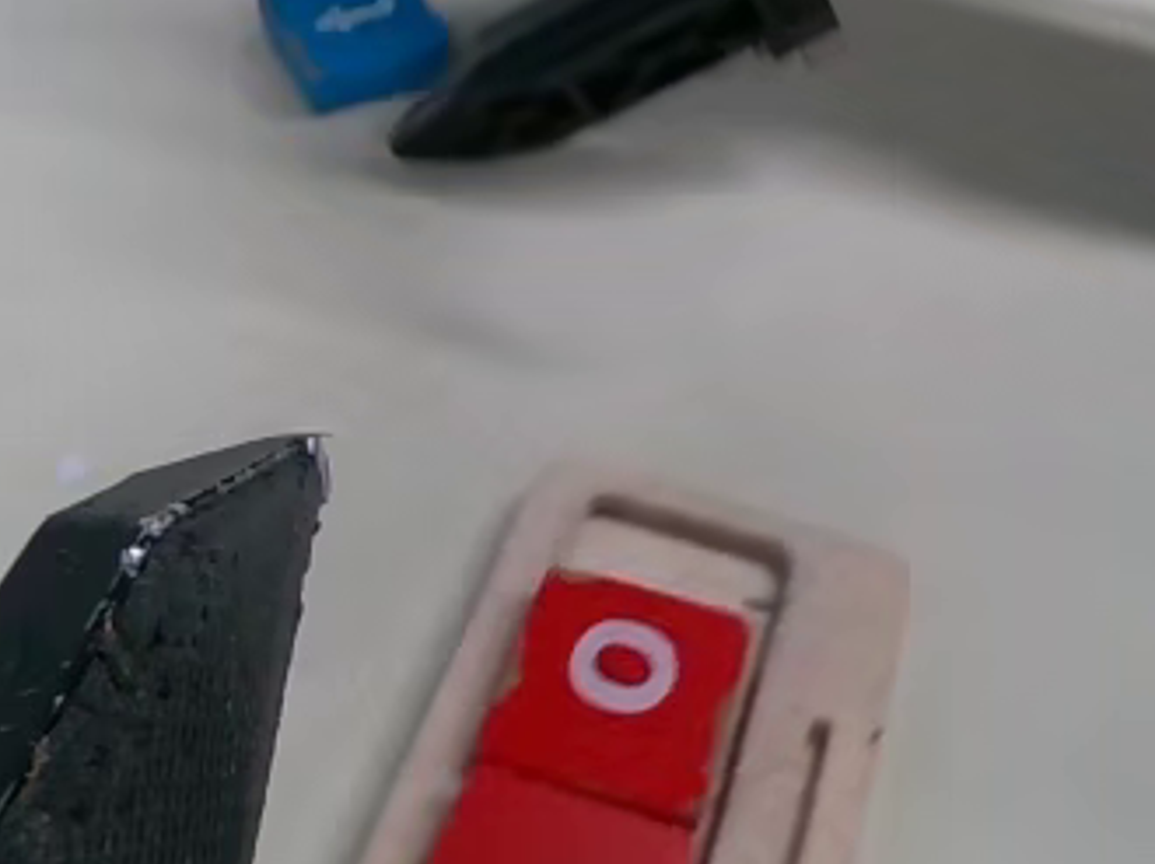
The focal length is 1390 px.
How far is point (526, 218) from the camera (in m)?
0.244
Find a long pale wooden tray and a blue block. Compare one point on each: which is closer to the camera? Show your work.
Long pale wooden tray: at (817, 592), depth ~ 20.0 cm
Blue block: at (358, 33), depth ~ 26.5 cm
Depths: 20.0 < 26.5
Closer to the camera: long pale wooden tray
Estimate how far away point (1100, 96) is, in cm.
28.3
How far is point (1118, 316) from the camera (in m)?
0.244
